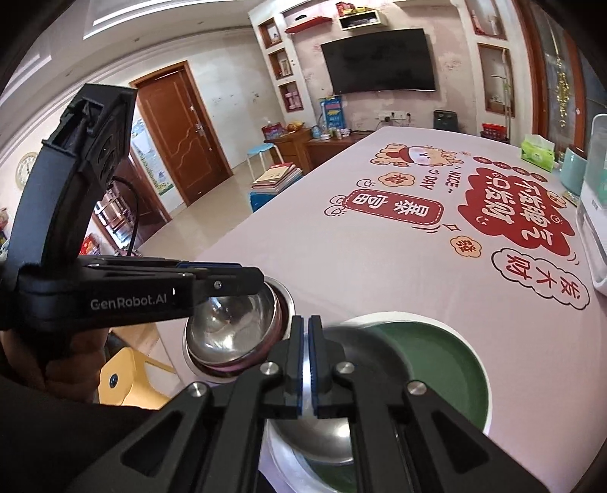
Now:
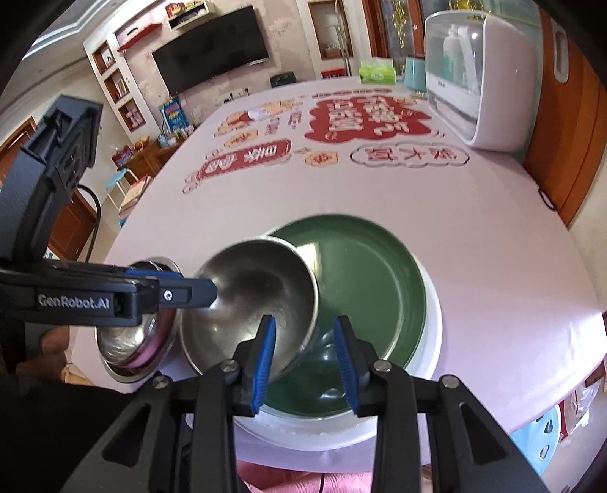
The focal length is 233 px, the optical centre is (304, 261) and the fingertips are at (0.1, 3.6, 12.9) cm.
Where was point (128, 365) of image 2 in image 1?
[213, 367]
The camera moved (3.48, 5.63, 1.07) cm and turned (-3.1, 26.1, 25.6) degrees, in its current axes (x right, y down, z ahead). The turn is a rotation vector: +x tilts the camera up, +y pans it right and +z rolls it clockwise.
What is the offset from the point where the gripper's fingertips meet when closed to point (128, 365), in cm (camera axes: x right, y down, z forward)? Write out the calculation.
In image 1: (213, 367)
Lens distortion: too large to triangulate
Depth by eye: about 14.6 cm
Right of the camera: about -15.7 cm
Down from the camera: about 9.2 cm
Offset = (right, down, depth) - fingertips = (-15.7, 9.2, 14.6) - (0.1, 3.6, 12.9) = (-15.8, 5.6, 1.7) cm
Would closing now pinch that exact spot? no
